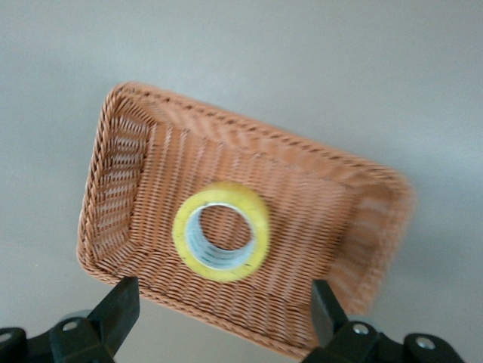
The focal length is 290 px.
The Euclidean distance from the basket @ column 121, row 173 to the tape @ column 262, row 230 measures 18.9cm.
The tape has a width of 11.3cm.
